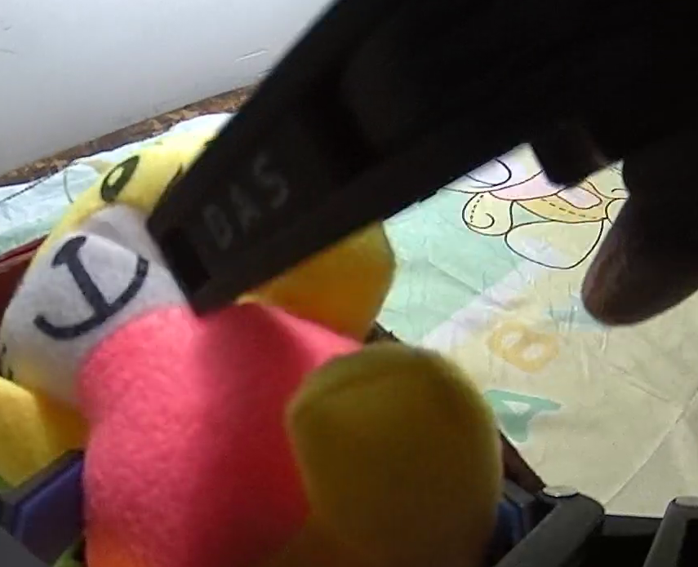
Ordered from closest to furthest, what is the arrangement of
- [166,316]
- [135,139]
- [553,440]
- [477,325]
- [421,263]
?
[166,316] < [553,440] < [477,325] < [421,263] < [135,139]

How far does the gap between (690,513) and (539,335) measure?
0.869 feet

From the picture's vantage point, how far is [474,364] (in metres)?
0.330

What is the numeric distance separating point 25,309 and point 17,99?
0.485 metres

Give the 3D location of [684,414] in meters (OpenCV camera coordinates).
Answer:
(0.188, 0.069, 0.296)

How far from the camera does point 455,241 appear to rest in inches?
16.41

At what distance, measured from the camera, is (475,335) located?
13.69 inches

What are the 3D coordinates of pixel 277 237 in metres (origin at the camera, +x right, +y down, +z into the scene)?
(-0.008, -0.005, 0.069)

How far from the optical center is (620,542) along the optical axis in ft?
0.290

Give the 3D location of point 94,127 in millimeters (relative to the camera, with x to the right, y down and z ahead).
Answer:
(-262, -167, 583)

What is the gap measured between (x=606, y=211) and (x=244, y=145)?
44.1 centimetres

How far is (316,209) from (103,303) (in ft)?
0.309

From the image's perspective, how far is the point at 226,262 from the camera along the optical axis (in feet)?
0.263

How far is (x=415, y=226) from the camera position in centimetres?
43.2

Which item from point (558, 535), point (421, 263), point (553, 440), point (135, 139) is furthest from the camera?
point (135, 139)

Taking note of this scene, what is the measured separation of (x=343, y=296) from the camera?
0.478ft

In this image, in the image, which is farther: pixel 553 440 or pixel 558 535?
pixel 553 440

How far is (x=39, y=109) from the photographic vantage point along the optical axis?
1.756 feet

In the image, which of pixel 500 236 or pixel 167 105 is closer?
pixel 500 236

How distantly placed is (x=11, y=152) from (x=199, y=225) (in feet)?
1.877

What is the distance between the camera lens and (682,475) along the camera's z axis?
0.266 m

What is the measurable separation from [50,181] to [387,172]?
20.39 inches

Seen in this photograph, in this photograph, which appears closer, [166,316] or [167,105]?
[166,316]
